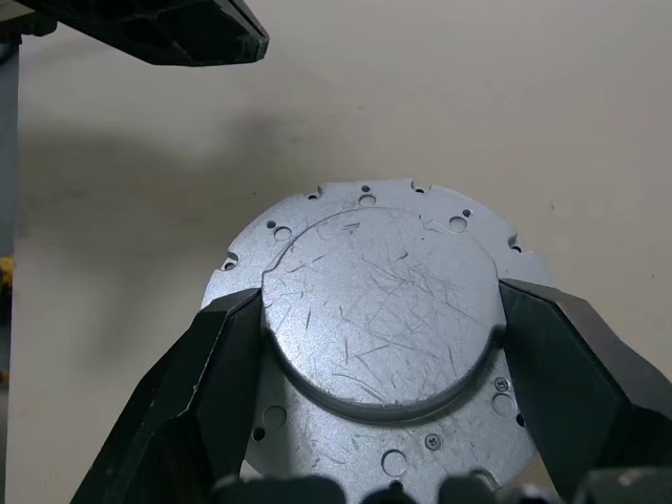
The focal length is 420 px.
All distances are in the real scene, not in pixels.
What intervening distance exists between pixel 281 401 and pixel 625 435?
0.062 meters

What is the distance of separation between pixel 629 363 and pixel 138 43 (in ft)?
0.458

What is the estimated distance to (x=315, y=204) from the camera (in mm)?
115

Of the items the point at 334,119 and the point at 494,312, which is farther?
the point at 334,119

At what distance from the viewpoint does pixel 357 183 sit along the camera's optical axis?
4.61 inches

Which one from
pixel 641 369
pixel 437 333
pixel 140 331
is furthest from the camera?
pixel 140 331

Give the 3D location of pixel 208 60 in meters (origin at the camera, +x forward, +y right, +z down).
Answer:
(0.123, -0.037, -0.057)

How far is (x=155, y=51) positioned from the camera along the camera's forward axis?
121 millimetres

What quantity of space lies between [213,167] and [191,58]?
0.153 ft

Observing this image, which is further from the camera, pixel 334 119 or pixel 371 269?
pixel 334 119

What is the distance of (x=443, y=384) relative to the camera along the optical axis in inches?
3.28

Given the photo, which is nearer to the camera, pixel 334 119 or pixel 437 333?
pixel 437 333

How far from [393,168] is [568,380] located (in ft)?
0.343

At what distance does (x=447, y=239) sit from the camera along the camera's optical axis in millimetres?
103

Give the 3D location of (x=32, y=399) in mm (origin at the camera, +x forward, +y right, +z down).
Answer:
(118, -87, 43)

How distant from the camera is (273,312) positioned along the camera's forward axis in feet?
0.314

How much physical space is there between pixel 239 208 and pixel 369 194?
2.30 inches

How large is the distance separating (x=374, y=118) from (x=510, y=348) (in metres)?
0.113

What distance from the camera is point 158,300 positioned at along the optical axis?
136mm

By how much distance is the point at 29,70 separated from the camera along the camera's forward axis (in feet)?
0.605

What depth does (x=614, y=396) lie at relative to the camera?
0.200ft

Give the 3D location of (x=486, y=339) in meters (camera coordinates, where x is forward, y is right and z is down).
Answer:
(0.089, 0.034, 0.019)

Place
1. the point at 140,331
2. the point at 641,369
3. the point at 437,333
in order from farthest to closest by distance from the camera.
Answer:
the point at 140,331 → the point at 437,333 → the point at 641,369
